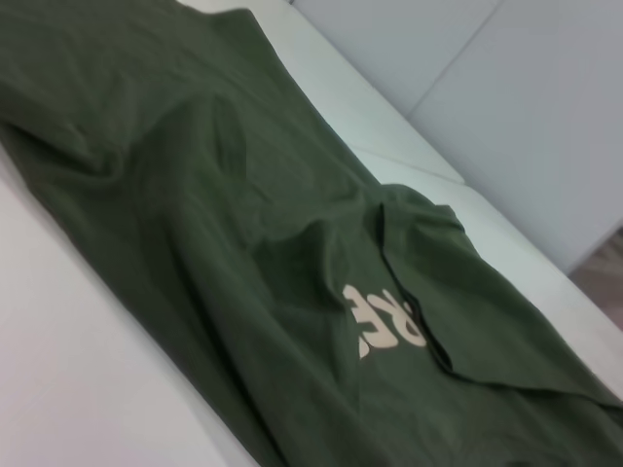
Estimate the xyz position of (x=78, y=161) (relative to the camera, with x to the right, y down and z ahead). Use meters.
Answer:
(-0.117, -0.039, 0.309)

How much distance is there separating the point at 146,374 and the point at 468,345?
276 mm

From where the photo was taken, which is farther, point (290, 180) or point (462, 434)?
point (290, 180)

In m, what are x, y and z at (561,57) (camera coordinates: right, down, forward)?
(0.396, -0.278, 0.926)

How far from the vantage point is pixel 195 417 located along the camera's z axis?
23.9 centimetres

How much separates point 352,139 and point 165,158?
0.442m

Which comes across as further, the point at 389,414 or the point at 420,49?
the point at 420,49

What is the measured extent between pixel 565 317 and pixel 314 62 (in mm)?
544

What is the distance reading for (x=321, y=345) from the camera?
0.312 m

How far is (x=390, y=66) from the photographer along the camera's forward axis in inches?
43.83

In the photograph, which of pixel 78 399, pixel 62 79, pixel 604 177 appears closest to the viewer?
pixel 78 399

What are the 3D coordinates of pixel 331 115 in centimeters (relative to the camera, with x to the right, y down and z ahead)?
(3.4, -15.7, 76.3)

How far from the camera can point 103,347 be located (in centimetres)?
23.8

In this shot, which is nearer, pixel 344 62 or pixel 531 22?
pixel 531 22

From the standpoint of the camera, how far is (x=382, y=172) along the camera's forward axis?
0.699 metres

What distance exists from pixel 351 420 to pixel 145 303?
0.108 meters

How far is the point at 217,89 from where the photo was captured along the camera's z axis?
1.854 feet

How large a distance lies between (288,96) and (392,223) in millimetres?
250

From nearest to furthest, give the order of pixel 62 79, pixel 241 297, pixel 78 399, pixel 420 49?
pixel 78 399, pixel 241 297, pixel 62 79, pixel 420 49

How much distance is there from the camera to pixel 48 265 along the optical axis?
25.4 centimetres

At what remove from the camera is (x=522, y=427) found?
40.2 centimetres

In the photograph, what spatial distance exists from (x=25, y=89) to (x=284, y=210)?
18.2 centimetres

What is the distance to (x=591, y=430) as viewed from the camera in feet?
1.462
